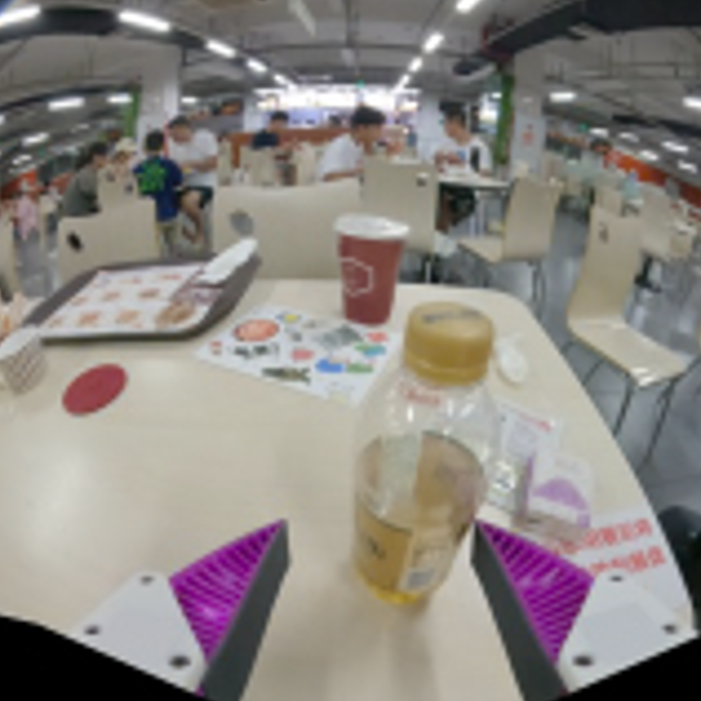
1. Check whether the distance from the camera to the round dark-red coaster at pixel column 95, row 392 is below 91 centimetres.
Yes
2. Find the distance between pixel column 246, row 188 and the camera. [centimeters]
81.1
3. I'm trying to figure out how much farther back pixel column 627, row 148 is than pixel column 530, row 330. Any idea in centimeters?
495.9
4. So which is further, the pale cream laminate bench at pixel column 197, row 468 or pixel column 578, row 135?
pixel column 578, row 135
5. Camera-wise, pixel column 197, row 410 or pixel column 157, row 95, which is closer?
pixel column 197, row 410
